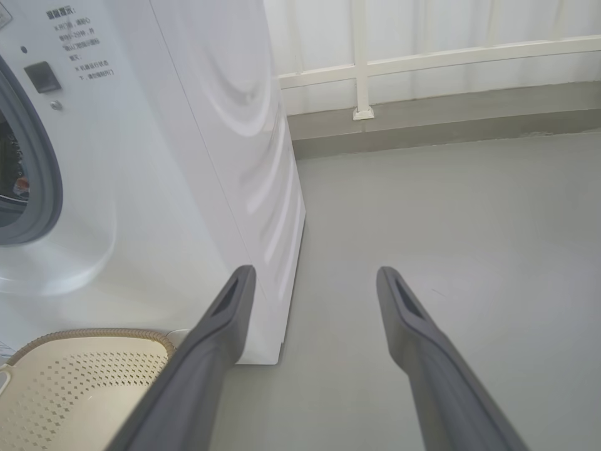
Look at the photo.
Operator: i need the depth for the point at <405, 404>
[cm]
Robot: Approx. 41.2 centimetres
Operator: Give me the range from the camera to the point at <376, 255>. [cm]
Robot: Approx. 65.1 centimetres
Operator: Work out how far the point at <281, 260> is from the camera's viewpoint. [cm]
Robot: Approx. 54.6 centimetres
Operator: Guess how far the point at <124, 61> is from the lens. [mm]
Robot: Approx. 218 millimetres
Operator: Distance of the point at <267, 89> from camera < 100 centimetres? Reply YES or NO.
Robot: YES
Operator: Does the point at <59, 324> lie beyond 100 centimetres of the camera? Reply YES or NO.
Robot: NO
